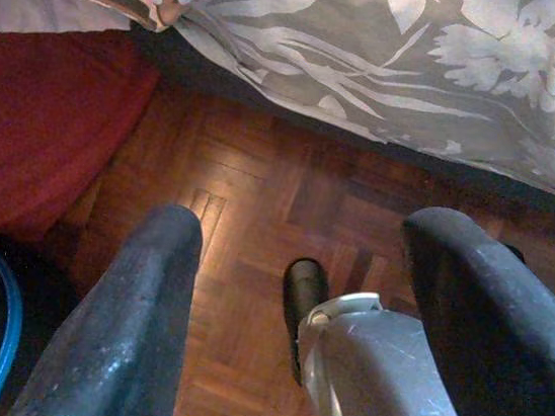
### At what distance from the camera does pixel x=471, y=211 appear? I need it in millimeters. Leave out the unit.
635

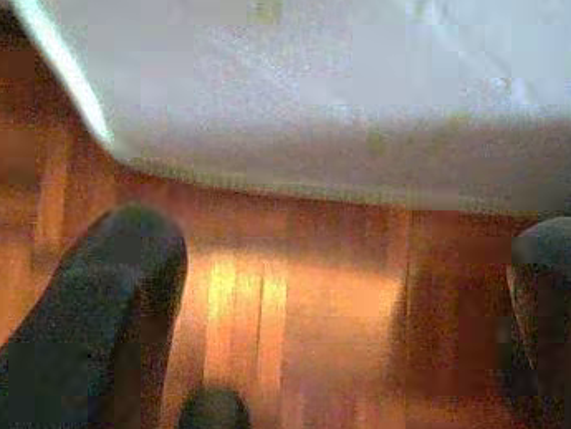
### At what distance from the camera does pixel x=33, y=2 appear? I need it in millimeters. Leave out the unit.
325

